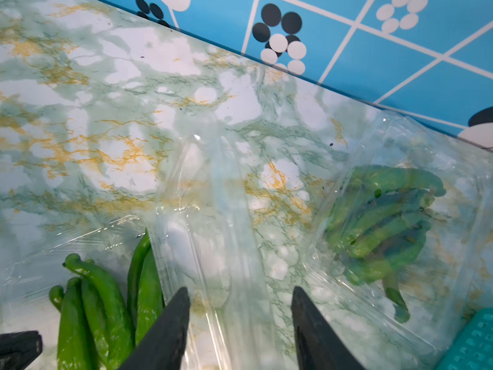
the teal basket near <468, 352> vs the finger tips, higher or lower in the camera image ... lower
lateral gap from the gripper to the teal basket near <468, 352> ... 22 centimetres right
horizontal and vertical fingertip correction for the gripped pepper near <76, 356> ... 13 centimetres left, 11 centimetres down
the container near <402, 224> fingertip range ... 22 centimetres
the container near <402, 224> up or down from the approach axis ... down
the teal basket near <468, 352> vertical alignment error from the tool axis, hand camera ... 13 centimetres down
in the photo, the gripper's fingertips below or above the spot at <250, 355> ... above
